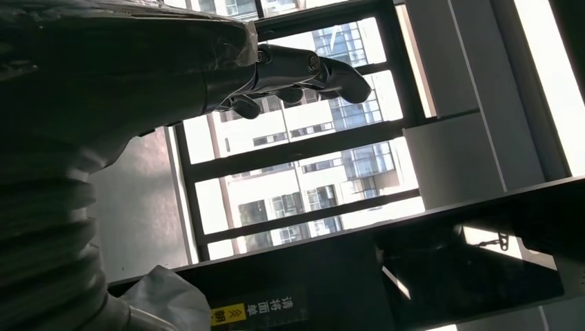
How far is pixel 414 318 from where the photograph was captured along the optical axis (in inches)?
14.39

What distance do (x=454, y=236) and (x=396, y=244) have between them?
7.2cm

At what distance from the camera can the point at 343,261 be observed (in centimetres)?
38.0

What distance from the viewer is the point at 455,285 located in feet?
1.198

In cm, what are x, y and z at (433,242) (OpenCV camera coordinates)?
(17.6, 9.4, 37.3)

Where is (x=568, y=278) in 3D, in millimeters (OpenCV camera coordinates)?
(331, 133, 355)

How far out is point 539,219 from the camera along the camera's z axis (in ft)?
1.198

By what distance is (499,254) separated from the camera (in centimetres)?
36.5

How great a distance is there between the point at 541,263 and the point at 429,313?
149 millimetres

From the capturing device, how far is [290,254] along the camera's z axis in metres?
0.390

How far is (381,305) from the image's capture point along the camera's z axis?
37.1cm

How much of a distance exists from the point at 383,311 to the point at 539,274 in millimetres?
193

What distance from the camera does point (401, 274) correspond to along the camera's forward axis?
0.372 meters

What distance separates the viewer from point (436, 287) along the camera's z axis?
1.204ft

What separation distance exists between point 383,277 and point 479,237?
130 millimetres

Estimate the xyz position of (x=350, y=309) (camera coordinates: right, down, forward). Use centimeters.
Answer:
(7.2, 17.9, 37.3)

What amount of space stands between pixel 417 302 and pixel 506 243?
5.19 inches

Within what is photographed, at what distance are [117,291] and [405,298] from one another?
380 mm
